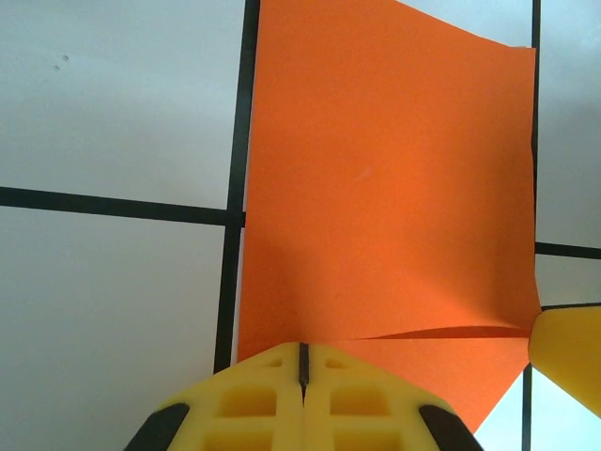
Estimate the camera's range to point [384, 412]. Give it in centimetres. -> Looks like 6.7 centimetres.
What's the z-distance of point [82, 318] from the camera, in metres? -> Close to 0.081 metres.
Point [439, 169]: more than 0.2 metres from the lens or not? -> No
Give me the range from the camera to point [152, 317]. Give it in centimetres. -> Roughly 8.6 centimetres from the viewpoint.
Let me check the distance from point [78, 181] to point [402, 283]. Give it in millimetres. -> Estimated: 87 millimetres.
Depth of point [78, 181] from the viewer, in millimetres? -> 82 millimetres or so.
